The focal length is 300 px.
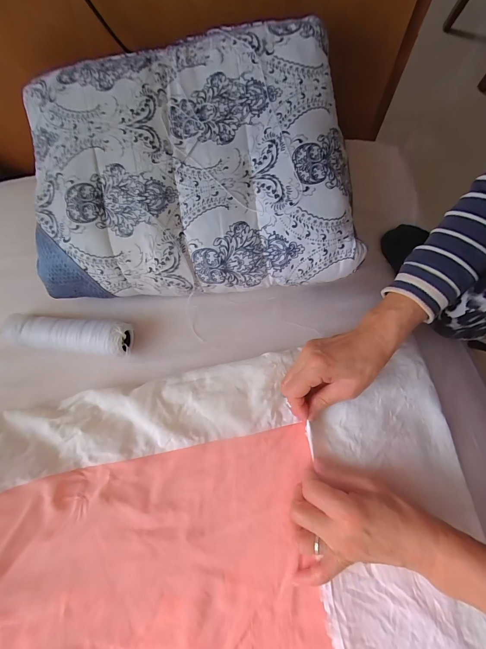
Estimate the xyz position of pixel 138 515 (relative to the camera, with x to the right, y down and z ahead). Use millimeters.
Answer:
(-104, 190, 294)

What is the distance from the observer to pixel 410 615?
0.866 ft

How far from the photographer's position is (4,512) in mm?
294

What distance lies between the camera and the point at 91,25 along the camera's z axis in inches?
12.17

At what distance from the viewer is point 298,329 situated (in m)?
0.361

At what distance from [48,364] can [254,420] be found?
25.7 centimetres

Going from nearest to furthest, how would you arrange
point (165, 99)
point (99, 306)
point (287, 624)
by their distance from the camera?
point (287, 624), point (165, 99), point (99, 306)

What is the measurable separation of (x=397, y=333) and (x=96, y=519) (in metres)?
0.344

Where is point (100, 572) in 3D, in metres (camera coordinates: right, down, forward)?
(-0.134, 0.233, 0.278)

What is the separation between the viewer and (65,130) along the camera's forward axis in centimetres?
30.6

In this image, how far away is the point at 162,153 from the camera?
0.974 ft

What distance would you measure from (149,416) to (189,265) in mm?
165

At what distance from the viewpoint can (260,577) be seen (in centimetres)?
28.2

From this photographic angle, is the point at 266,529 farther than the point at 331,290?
No

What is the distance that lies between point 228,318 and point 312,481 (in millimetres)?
197

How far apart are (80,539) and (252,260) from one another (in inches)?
12.55

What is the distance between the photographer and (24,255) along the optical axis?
1.324ft

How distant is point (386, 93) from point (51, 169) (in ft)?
1.551

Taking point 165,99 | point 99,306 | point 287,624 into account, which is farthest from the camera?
point 99,306

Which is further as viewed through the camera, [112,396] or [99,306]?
[99,306]

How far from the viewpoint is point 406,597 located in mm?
270

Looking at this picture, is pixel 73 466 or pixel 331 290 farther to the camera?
pixel 331 290

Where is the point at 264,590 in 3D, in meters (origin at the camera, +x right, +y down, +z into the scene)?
(0.021, 0.250, 0.279)
